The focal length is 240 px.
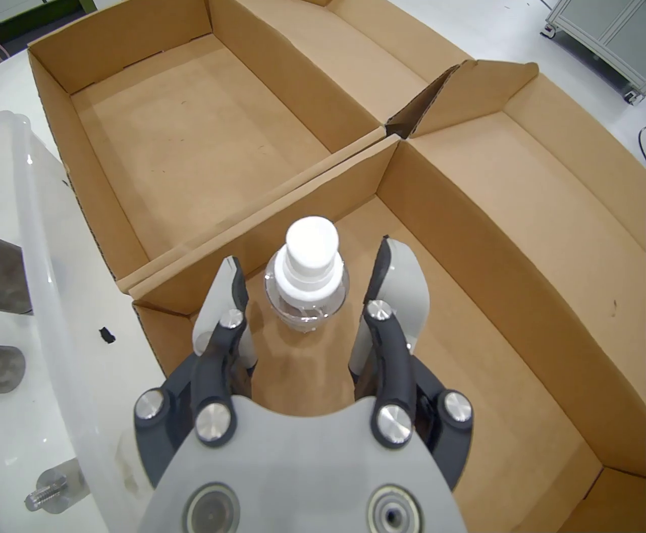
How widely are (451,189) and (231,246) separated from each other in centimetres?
15.5

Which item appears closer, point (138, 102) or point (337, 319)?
point (337, 319)

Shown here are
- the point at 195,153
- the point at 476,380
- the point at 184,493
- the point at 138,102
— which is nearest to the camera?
the point at 184,493

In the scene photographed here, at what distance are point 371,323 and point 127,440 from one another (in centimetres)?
20.6

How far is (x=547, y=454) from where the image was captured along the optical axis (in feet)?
0.530

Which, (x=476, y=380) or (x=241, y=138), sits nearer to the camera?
(x=476, y=380)

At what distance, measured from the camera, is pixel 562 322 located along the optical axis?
0.473 ft

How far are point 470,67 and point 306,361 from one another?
0.240 meters

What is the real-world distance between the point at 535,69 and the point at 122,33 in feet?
1.537

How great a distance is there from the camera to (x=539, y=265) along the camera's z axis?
5.72 inches

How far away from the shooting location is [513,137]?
0.233 meters

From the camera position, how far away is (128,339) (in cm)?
18.5

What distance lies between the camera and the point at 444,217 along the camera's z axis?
0.183 metres

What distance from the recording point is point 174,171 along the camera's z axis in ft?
0.767

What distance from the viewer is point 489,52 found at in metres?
1.265

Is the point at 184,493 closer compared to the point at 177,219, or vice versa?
the point at 184,493

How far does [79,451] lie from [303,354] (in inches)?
5.11

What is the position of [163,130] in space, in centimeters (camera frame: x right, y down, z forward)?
(-16.3, -13.2, 25.1)

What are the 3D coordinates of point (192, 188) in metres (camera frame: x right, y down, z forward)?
(-0.118, -0.062, 0.228)

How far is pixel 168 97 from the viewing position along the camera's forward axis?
268mm

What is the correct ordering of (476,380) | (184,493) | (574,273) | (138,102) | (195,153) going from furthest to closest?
(138,102)
(195,153)
(476,380)
(574,273)
(184,493)

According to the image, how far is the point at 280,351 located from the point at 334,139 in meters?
0.196

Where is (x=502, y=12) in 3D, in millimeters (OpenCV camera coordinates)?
(1319, -1682, 1476)
